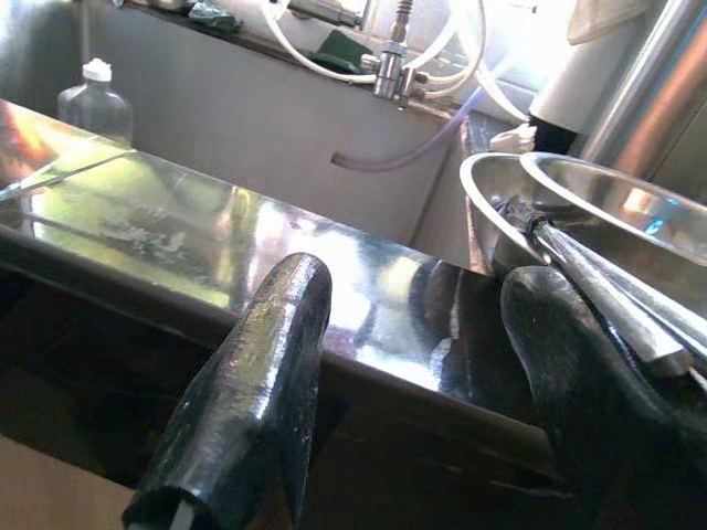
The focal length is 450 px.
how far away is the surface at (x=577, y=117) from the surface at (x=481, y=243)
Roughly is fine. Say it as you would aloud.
Thirty-six centimetres.
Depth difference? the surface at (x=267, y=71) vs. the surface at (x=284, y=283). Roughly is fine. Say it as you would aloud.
Fifty centimetres.
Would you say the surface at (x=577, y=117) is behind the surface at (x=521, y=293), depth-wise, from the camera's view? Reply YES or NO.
YES.
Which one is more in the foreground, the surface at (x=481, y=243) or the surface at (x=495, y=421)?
The surface at (x=495, y=421).
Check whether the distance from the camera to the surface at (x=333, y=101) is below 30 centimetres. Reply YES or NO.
NO.
